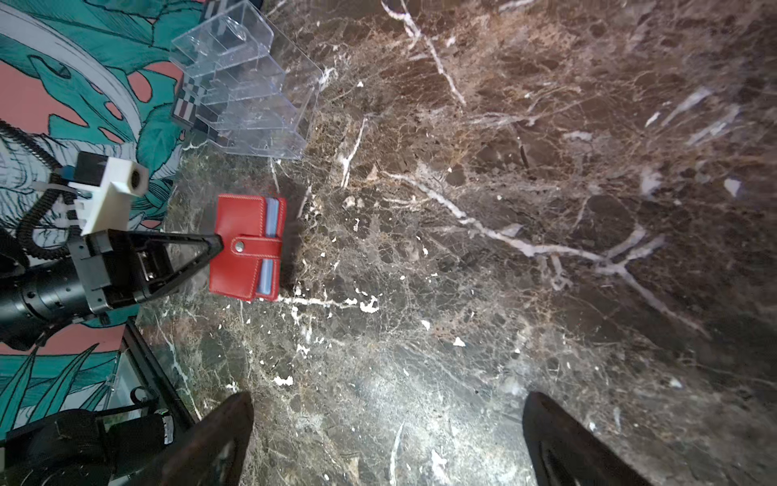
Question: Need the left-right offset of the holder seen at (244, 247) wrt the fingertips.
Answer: 15.2 cm left.

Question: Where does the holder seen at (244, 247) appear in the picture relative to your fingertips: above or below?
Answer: Above.

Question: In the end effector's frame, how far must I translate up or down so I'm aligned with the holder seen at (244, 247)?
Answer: 4.0 cm down.

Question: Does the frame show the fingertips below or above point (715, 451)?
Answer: Above.

